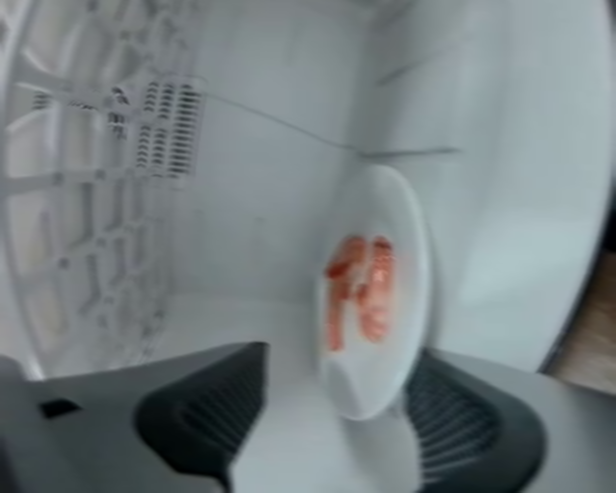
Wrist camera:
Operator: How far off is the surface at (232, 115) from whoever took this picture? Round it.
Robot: 19cm.
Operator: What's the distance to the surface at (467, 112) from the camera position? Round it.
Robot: 8cm.
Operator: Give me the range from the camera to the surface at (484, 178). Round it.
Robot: 7cm.
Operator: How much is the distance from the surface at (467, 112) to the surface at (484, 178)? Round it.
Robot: 3cm.
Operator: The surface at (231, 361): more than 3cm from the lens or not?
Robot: Yes.
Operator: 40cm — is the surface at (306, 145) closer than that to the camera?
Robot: Yes.
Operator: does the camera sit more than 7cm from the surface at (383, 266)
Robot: Yes.
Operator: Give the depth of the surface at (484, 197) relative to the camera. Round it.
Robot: 7cm.
